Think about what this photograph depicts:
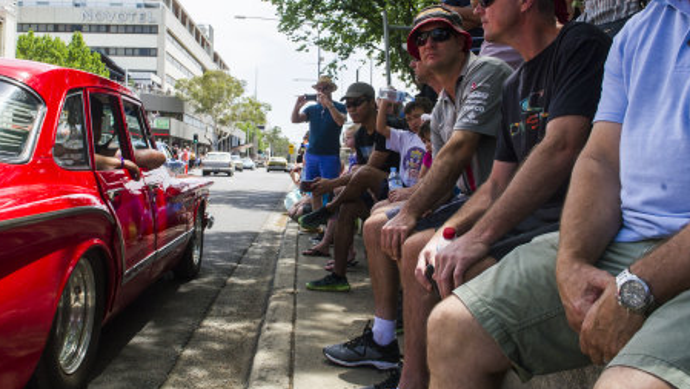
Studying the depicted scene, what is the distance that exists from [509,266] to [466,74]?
175 cm

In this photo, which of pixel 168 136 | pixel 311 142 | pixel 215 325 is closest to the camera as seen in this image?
pixel 215 325

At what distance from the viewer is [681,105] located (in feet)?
4.76

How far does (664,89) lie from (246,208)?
1274cm

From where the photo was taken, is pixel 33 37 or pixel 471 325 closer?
pixel 471 325

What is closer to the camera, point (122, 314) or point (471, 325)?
point (471, 325)

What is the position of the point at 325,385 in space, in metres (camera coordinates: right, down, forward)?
(-0.10, 0.94, 3.02)

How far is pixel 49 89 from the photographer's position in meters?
3.03

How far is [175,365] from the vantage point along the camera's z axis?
140 inches

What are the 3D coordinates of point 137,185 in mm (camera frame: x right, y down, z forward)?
(-1317, -59, 3811)

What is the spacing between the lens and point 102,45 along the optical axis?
7583 centimetres

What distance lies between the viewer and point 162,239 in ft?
14.3

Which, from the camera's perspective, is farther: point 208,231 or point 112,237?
point 208,231

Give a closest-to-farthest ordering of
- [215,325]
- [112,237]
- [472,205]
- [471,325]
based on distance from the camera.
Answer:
1. [471,325]
2. [472,205]
3. [112,237]
4. [215,325]

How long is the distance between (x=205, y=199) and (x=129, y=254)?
9.36ft

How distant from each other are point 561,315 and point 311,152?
6544 mm

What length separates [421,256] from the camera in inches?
91.9

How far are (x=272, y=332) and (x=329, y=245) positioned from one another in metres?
3.08

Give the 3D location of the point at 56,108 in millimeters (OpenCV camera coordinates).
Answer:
(-1457, -434, 3003)

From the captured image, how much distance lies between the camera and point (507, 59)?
12.3ft

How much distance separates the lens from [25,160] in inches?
104

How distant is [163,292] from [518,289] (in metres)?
4.23

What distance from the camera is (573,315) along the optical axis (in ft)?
4.82
